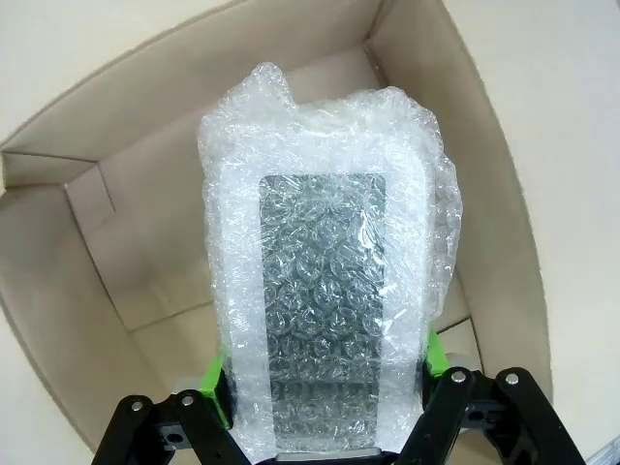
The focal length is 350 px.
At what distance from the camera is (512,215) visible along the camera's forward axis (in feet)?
0.476

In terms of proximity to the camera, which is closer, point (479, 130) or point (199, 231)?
point (479, 130)

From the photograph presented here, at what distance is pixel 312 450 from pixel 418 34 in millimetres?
191

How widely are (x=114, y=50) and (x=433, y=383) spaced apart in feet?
0.567

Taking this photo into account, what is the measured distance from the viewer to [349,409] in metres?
0.114

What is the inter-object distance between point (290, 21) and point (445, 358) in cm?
16.0

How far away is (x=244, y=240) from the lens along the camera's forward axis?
106 mm

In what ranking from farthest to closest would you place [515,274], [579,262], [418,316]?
[515,274]
[579,262]
[418,316]

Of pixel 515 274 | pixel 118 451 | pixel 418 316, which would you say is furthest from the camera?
pixel 515 274

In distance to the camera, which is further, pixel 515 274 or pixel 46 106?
pixel 515 274

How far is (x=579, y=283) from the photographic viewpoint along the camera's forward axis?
0.451ft

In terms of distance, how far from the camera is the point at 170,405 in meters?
0.096

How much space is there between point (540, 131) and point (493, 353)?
0.170 m

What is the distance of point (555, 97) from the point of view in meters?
0.121

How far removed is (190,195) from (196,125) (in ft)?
0.155

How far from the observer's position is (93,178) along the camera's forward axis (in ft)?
0.722

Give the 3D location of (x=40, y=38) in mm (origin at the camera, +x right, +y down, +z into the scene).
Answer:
(-125, -91, 107)

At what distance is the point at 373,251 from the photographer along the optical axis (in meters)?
0.106

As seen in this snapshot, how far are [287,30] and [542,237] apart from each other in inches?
6.19

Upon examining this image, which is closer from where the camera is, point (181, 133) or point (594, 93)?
point (594, 93)

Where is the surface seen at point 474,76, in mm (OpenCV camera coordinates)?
(70, -68, 126)

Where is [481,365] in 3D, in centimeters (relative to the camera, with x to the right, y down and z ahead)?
(14.5, 10.9, 25.7)

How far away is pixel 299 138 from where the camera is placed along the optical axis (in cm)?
10.2
